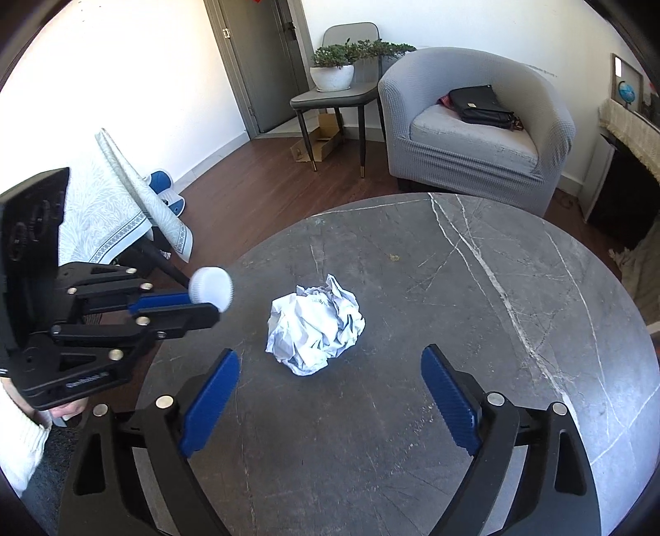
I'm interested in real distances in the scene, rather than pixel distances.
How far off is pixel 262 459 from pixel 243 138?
237.2 centimetres

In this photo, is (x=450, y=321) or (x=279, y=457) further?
(x=450, y=321)

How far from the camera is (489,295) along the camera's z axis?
156mm

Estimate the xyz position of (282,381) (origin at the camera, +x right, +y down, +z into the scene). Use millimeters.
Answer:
(-30, 65, 148)

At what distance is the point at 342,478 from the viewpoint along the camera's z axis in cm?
10.6

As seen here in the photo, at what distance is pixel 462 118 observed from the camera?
0.731m

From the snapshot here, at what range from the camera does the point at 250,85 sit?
1665 millimetres

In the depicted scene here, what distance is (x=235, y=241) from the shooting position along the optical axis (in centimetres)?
107.7

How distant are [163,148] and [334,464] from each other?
6.730 feet

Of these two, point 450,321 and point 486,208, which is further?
point 486,208

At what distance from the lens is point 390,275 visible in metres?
0.183

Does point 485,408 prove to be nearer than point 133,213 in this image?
Yes

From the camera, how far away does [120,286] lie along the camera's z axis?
0.406 ft

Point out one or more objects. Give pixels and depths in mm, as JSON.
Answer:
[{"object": "potted plant", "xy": [334, 76], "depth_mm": 929}, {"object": "grey armchair", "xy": [474, 132], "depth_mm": 659}, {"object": "patterned folded cloth", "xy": [123, 194], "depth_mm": 398}, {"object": "crumpled white paper ball", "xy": [315, 326], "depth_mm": 135}, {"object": "cap", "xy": [212, 287], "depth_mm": 146}]

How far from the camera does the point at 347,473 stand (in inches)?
4.22

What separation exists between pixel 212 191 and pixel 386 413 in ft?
5.537

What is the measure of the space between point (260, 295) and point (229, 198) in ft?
4.451

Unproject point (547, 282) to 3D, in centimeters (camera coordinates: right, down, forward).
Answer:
(17.7, 0.3, 14.9)
